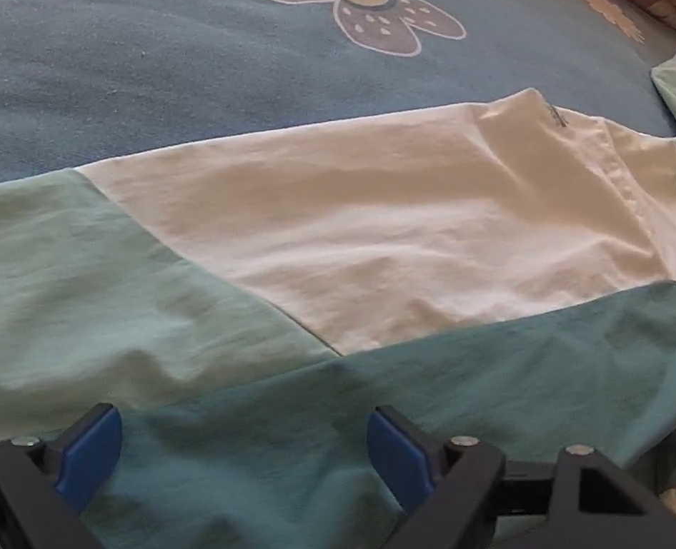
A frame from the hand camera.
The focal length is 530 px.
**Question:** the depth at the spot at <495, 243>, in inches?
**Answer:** 9.2 inches.

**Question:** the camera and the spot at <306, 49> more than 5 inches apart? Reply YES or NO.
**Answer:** YES

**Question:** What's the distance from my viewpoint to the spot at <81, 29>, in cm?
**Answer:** Its depth is about 25.3 centimetres.

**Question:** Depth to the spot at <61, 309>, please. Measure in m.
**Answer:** 0.160 metres from the camera.

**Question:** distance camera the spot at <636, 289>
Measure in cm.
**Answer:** The spot at <636, 289> sits about 23.5 centimetres away.

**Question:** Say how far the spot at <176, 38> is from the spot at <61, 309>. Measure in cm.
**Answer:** About 18.2 centimetres apart.

